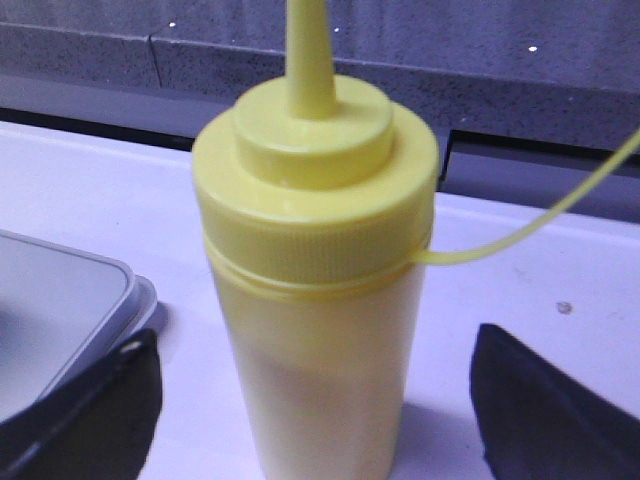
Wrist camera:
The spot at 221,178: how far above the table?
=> The spot at 221,178 is 16.8 cm above the table.
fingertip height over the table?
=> To bring its tips level with the table, the hand must descend 13.4 cm.
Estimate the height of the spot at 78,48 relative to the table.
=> Measured up from the table, the spot at 78,48 is at 8.5 cm.
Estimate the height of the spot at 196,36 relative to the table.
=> Measured up from the table, the spot at 196,36 is at 9.8 cm.
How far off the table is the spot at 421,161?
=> The spot at 421,161 is 16.8 cm above the table.
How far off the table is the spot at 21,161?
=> The spot at 21,161 is 0.0 cm above the table.
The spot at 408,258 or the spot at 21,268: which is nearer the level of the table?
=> The one that's lower is the spot at 21,268.
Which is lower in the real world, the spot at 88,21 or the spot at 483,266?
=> Of the spot at 88,21 and the spot at 483,266, the spot at 483,266 is lower.
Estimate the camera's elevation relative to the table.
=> The camera is 23.6 cm above the table.
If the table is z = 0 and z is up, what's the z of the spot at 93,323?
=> The spot at 93,323 is 3.6 cm above the table.
